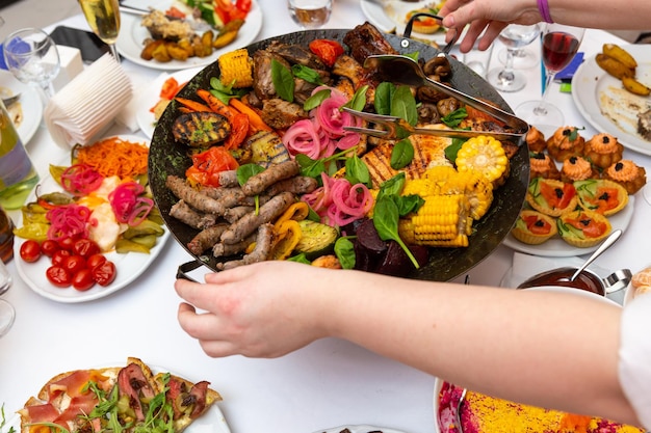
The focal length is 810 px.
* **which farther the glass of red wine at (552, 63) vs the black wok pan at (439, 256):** The glass of red wine.
